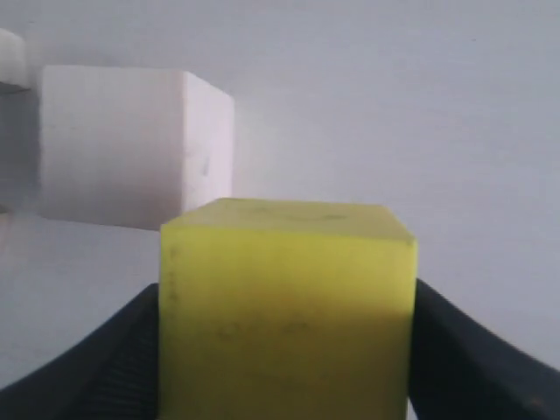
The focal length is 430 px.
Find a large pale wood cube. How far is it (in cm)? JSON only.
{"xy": [136, 140], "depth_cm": 21.2}
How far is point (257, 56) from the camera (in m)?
0.278
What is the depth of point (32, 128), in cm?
31.5
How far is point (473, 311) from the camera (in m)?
0.264
